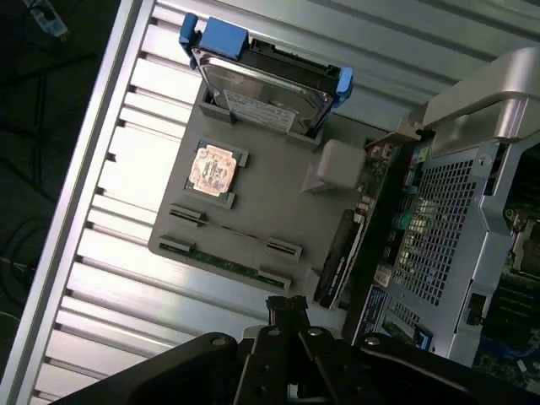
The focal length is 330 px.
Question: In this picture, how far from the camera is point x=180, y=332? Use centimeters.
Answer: 37.2 cm

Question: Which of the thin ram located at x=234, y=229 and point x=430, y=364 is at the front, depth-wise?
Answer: point x=430, y=364

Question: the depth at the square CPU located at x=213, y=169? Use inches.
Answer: 13.8 in

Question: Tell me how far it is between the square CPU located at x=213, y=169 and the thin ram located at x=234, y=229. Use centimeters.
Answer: 6.9 cm

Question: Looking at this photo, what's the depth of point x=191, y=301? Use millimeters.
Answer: 371 mm

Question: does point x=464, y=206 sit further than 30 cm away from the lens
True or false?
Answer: false

